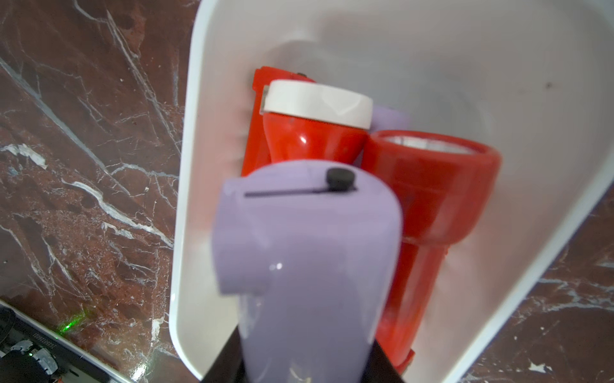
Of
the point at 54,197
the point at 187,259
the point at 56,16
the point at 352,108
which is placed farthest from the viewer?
the point at 54,197

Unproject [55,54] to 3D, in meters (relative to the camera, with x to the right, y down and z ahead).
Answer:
(-0.199, -0.105, 0.175)

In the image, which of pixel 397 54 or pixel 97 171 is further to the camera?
pixel 97 171

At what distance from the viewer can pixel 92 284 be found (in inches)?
9.78

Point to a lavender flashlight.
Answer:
[305,249]

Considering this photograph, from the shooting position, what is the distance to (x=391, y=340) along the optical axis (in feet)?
0.320

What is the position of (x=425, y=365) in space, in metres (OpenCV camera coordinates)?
(0.073, 0.094, 0.126)

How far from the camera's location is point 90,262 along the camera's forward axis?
23.9 centimetres

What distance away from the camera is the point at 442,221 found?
0.075 m

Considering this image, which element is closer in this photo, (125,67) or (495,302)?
(495,302)

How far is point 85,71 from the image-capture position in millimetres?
174

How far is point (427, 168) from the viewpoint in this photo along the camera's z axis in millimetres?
71

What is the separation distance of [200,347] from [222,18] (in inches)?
7.49

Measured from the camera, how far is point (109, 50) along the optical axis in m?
0.165

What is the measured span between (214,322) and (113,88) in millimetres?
194

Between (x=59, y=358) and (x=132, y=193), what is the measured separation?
28.4 cm

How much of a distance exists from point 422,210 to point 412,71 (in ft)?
0.309

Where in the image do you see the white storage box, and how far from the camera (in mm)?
[185,166], 105 mm

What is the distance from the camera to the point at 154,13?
15.2 cm
